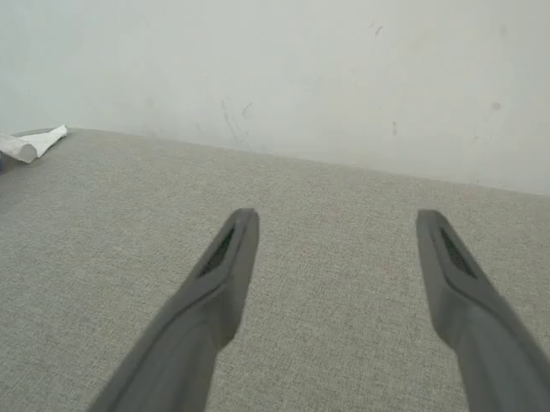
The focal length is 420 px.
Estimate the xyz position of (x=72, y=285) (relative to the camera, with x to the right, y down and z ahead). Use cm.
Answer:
(-13.8, 5.3, 31.3)

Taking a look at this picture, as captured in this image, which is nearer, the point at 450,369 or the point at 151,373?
the point at 151,373

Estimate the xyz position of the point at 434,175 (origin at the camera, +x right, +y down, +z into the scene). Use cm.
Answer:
(21.6, -4.0, 54.8)

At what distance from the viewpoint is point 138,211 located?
1.262ft

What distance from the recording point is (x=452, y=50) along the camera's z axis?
0.446m

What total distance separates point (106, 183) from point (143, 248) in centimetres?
13.2

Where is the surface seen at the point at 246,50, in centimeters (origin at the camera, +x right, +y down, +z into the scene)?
(-4.0, -21.3, 56.7)

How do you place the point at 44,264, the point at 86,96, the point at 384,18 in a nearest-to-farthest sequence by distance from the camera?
the point at 44,264
the point at 384,18
the point at 86,96

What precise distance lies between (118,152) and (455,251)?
48.0 centimetres

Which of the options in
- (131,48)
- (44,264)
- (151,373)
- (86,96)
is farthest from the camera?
(86,96)

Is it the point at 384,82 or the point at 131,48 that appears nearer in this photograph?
the point at 384,82

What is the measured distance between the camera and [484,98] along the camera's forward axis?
0.460 metres

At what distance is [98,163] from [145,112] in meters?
0.259

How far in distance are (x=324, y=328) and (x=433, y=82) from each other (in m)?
0.352

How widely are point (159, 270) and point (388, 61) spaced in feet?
1.174

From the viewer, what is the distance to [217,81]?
2.035 ft

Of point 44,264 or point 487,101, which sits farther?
point 487,101

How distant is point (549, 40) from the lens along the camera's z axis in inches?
15.52

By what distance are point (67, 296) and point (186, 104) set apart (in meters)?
0.429

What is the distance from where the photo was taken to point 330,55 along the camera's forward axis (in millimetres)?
517

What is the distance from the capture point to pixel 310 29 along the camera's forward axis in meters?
0.510

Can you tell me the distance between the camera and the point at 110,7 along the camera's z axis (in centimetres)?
62.6

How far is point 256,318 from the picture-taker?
0.269m
